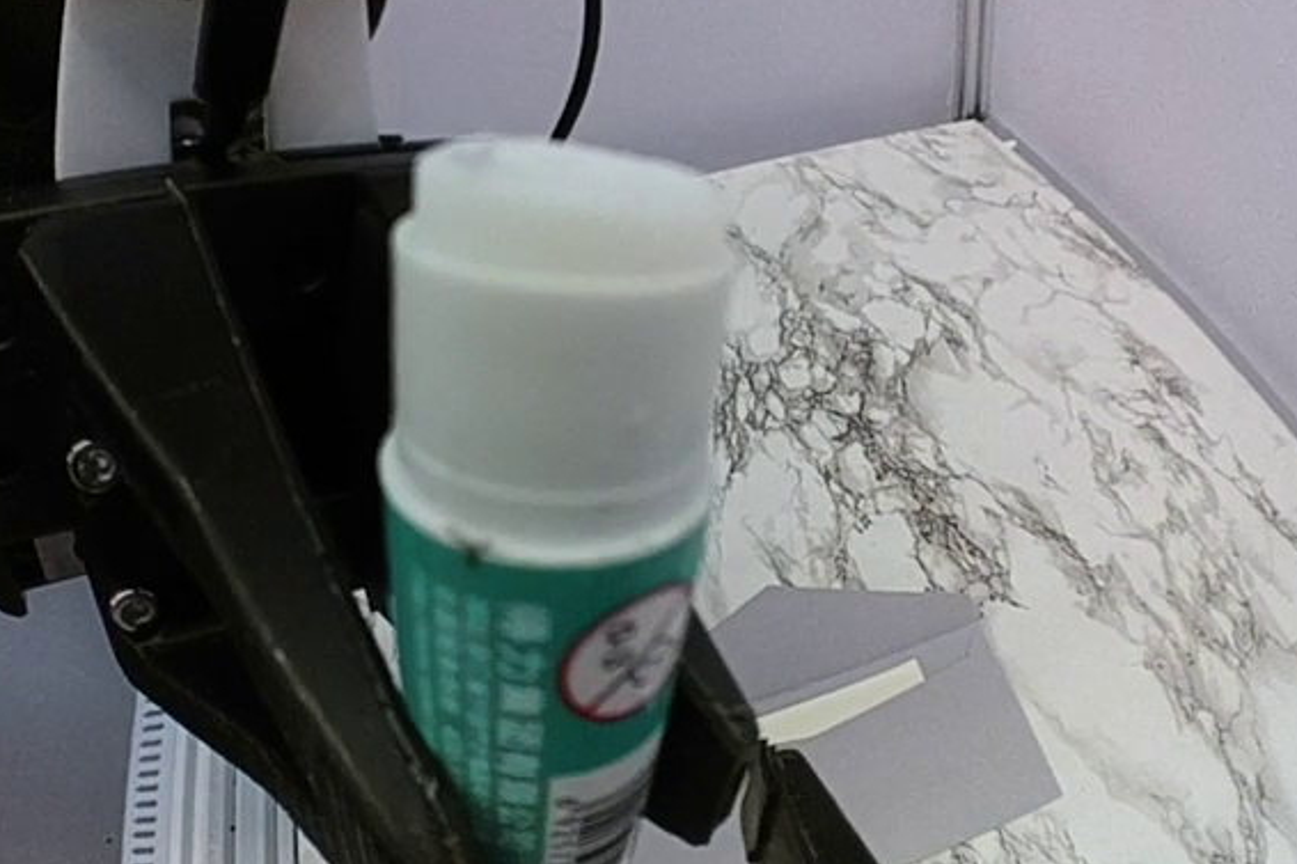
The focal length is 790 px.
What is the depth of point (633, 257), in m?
0.035
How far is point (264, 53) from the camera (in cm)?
9.1
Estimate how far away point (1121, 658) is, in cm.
35.1
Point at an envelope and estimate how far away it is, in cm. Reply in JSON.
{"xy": [936, 766], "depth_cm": 34.2}
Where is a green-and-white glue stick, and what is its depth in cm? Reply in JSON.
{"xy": [560, 271], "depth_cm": 3.5}
